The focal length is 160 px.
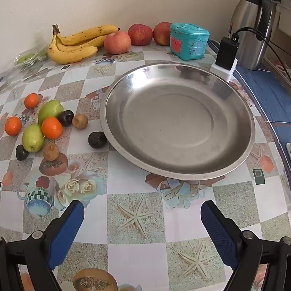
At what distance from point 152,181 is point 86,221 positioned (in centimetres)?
9.7

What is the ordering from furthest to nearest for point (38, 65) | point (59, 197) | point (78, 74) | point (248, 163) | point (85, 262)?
point (38, 65) > point (78, 74) > point (248, 163) > point (59, 197) > point (85, 262)

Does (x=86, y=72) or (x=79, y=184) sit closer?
(x=79, y=184)

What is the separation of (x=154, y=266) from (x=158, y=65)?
32.0cm

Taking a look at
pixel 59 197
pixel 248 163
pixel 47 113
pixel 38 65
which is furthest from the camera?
pixel 38 65

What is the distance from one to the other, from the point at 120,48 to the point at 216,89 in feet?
0.85

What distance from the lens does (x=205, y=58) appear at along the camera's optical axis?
0.37 meters

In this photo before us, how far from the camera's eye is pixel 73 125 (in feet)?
0.81

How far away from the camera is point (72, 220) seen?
8.5 cm

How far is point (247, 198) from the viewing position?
0.570 ft

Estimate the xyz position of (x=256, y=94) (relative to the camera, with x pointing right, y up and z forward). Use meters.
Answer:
(0.261, 0.125, 0.291)

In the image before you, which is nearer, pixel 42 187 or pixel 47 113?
pixel 42 187

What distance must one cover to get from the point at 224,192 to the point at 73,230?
18.0 cm

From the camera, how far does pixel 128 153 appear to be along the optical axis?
6.96 inches

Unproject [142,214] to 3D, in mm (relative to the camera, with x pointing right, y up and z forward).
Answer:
(-4, -80, 171)

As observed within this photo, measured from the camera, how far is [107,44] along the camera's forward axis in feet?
1.13

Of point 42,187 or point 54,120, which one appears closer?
point 42,187

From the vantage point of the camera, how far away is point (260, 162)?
7.92 inches

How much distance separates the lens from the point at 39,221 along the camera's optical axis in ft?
0.53

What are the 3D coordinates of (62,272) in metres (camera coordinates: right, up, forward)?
(-0.102, -0.153, 0.126)

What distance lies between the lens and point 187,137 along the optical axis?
0.745 feet

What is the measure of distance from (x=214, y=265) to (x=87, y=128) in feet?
0.86

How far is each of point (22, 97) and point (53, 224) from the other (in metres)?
0.40
